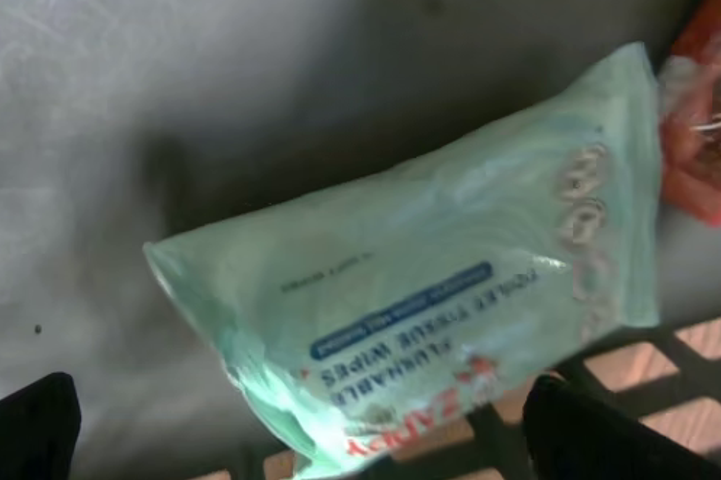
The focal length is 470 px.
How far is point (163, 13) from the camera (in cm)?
10.0
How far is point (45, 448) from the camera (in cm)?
8.8
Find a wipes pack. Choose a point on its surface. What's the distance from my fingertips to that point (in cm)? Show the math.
Where the fingertips would meet: pixel (293, 400), depth ~ 9.5 cm
Wipes pack: pixel (411, 279), depth ~ 10.8 cm
Ahead = object depth - fingertip depth = 10.8 - 9.5 = 1.3 cm
Right of the fingertips ~ 2.7 cm
Down from the fingertips ~ -2.3 cm
Total distance = sqrt(ahead**2 + right**2 + down**2) = sqrt(1.3**2 + 2.7**2 + (-2.3)**2) = 3.8 cm
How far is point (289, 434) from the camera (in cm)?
11.5
